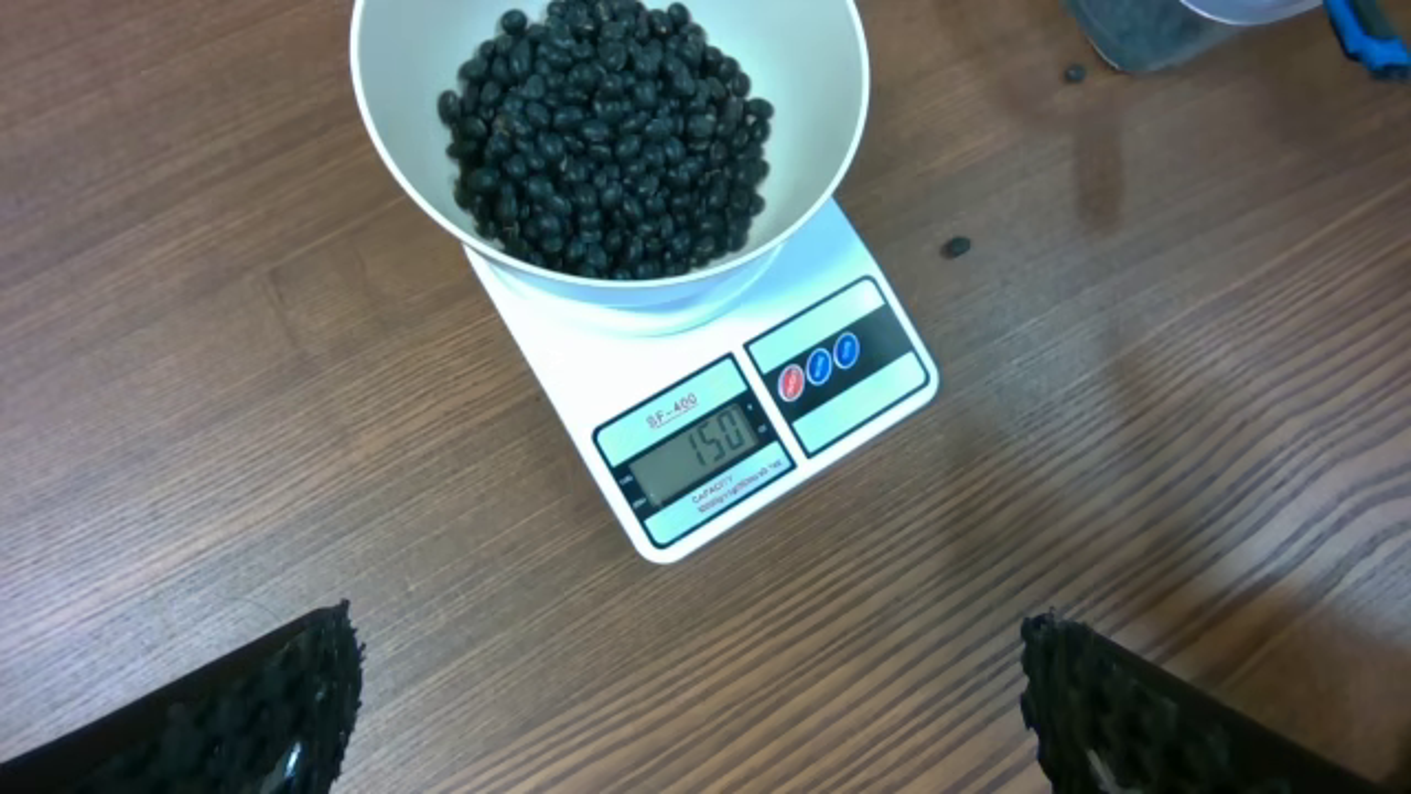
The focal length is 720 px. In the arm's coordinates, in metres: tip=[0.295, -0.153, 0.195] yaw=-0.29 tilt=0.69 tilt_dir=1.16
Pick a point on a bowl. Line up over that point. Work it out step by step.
Bowl: at (796, 43)
Where the gripper would land: (653, 592)
Error right in the image ≈ 0.048 m
Error up in the image ≈ 0.207 m
Image right, in the arm's axes = (cos(yaw), sin(yaw)) = (cos(-0.29), sin(-0.29)) = (0.958, -0.286)
Image up, in the arm's axes = (-sin(yaw), cos(yaw)) = (0.286, 0.958)
Move = error right * image right + error up * image up = 0.048 * (0.958, -0.286) + 0.207 * (0.286, 0.958) = (0.105, 0.185) m
Target = tip + move = (0.295, -0.153) + (0.105, 0.185) = (0.400, 0.032) m
Length of the move = sqrt(0.105^2 + 0.185^2) = 0.213 m
Lined up already (within 0.02 m)? 0.213 >= 0.02, so no
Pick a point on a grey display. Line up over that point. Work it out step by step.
Grey display: at (717, 440)
Where the gripper would land: (653, 592)
Error right in the image ≈ 0.024 m
Error up in the image ≈ 0.062 m
Image right, in the arm's axes = (cos(yaw), sin(yaw)) = (cos(-0.29), sin(-0.29)) = (0.958, -0.286)
Image up, in the arm's axes = (-sin(yaw), cos(yaw)) = (0.286, 0.958)
Move = error right * image right + error up * image up = 0.024 * (0.958, -0.286) + 0.062 * (0.286, 0.958) = (0.041, 0.053) m
Target = tip + move = (0.295, -0.153) + (0.041, 0.053) = (0.336, -0.100) m
Length of the move = sqrt(0.041^2 + 0.053^2) = 0.067 m
Lined up already (within 0.02 m)? 0.067 >= 0.02, so no
